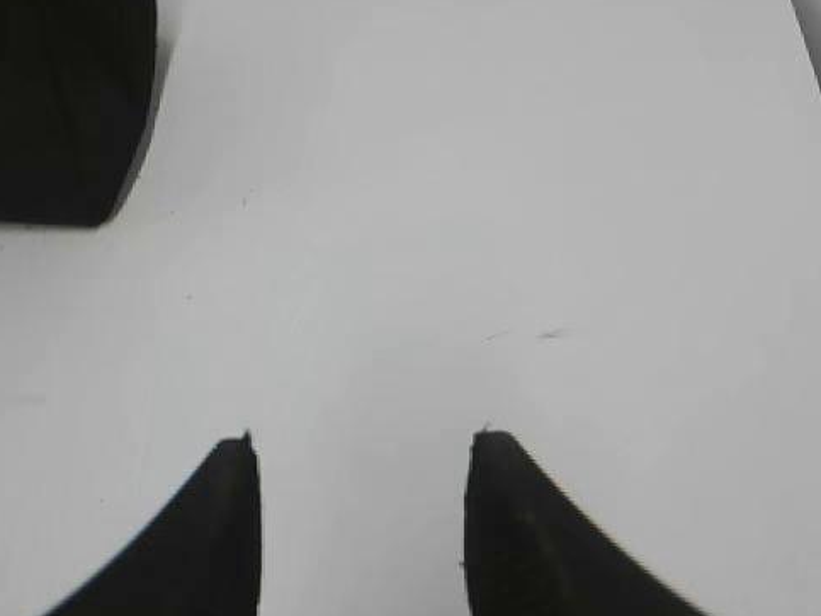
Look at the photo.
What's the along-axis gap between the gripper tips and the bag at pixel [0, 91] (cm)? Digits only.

26.4

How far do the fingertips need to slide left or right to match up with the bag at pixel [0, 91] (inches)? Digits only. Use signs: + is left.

5.8

